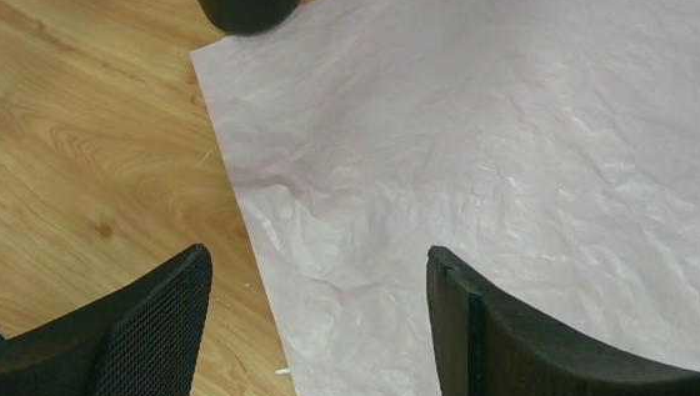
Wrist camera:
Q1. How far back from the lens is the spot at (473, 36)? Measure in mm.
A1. 461 millimeters.

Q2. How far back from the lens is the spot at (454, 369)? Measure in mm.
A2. 112 millimeters.

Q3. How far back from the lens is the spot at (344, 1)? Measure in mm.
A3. 501 millimeters.

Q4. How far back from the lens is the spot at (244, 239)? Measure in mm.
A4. 431 millimeters.

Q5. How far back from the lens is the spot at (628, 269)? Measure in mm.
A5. 369 millimeters.

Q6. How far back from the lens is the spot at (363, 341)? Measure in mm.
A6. 383 millimeters.

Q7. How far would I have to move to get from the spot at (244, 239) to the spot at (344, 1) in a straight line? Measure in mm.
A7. 242 millimeters.

